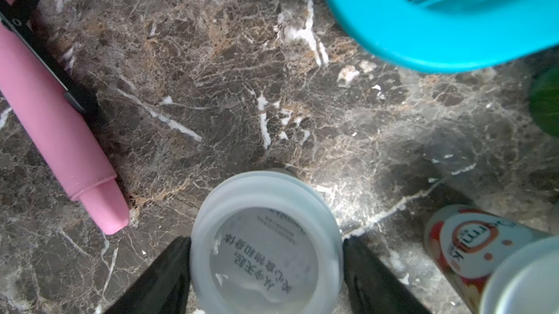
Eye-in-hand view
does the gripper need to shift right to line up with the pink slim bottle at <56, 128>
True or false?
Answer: false
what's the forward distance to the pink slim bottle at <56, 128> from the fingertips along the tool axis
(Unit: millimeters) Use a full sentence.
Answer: The along-axis distance from the fingertips to the pink slim bottle at <56, 128> works out to 75 millimeters.
